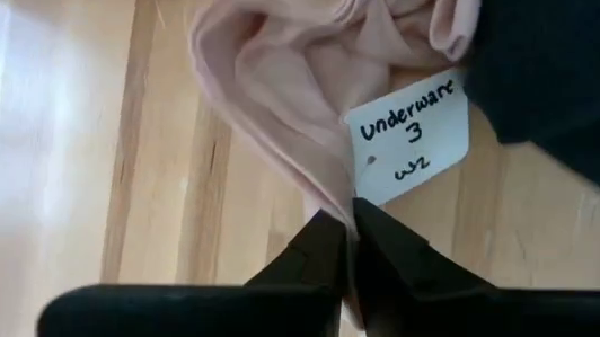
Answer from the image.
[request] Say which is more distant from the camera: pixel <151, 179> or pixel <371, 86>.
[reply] pixel <151, 179>
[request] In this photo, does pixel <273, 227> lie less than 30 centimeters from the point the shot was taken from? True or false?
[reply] True.
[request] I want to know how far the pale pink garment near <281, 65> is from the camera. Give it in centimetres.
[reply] 12.8
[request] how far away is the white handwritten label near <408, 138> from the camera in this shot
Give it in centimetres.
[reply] 12.3
